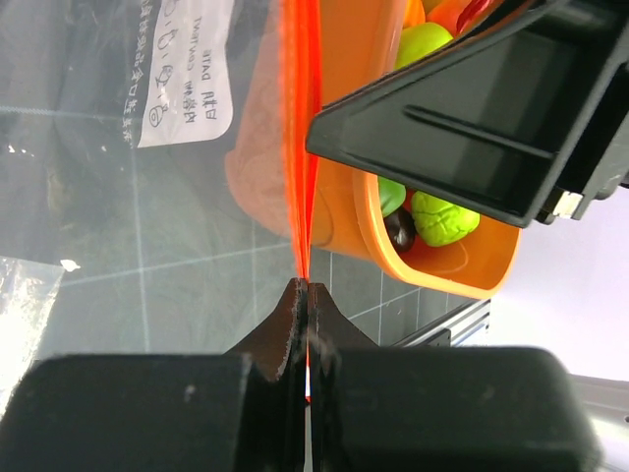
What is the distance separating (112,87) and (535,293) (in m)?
0.817

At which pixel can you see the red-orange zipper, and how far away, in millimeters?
[300, 129], 138 millimeters

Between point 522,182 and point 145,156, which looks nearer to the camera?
point 522,182

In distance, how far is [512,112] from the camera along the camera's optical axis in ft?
0.415

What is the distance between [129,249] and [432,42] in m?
0.284

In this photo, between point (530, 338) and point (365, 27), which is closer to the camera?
point (365, 27)

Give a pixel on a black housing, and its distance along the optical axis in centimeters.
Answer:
(501, 109), 12.6 centimeters

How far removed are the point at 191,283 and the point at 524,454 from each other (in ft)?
1.027

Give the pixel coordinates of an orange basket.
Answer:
[437,270]

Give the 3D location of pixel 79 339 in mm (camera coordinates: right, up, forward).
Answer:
(-161, -69, 261)

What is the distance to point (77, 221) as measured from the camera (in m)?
0.252

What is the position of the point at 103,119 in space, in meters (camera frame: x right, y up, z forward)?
(-0.142, 0.080, 0.256)

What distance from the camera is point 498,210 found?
12.8 cm

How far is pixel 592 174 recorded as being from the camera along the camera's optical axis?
0.410ft

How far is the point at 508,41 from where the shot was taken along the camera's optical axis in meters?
0.119

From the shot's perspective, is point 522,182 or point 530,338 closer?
point 522,182

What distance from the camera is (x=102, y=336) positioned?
27.2 centimetres

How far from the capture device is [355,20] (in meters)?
0.219

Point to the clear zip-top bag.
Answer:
(146, 206)

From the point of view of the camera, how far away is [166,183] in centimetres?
29.3

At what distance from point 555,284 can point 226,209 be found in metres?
0.704
